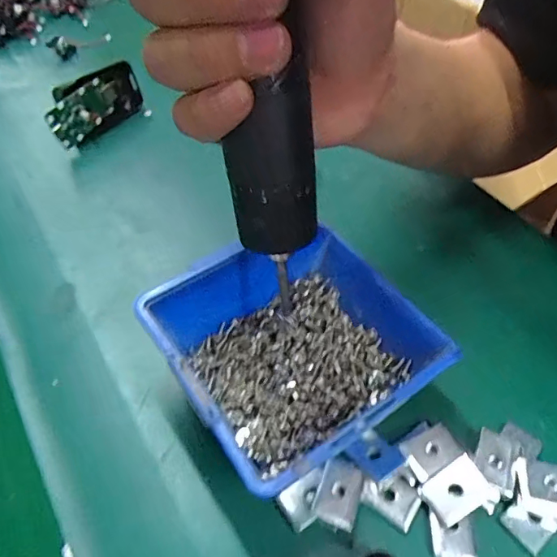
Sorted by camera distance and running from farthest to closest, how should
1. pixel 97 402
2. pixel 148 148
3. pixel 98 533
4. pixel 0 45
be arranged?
1. pixel 0 45
2. pixel 148 148
3. pixel 97 402
4. pixel 98 533

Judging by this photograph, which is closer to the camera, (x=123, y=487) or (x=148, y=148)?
(x=123, y=487)

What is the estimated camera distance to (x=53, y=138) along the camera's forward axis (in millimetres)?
386

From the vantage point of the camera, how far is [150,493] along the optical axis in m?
0.24

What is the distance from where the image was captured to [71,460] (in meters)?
0.24

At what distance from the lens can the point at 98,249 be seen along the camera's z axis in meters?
0.33

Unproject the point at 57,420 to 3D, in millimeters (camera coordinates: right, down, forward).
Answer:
(-115, 74, 254)

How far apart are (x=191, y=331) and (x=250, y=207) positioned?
10.4 cm

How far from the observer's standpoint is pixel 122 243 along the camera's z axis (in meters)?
0.34

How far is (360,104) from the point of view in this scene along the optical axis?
0.654 ft

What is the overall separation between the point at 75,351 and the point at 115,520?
0.322 ft

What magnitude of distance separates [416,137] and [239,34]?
5.28 inches

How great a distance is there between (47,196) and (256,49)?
271 mm

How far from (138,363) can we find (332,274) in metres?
0.12

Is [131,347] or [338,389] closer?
[338,389]

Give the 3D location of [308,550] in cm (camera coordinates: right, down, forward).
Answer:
(1.4, 12.5, 22.4)

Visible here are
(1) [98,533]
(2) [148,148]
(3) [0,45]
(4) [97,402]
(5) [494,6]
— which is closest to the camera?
(1) [98,533]

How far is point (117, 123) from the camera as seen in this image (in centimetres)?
41.3

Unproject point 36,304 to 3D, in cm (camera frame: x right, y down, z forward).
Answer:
(-15.0, 1.6, 30.3)

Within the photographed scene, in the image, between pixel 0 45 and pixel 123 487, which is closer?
pixel 123 487

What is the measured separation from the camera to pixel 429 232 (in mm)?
344

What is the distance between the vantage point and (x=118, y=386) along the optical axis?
270mm

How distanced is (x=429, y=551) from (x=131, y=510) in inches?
5.50
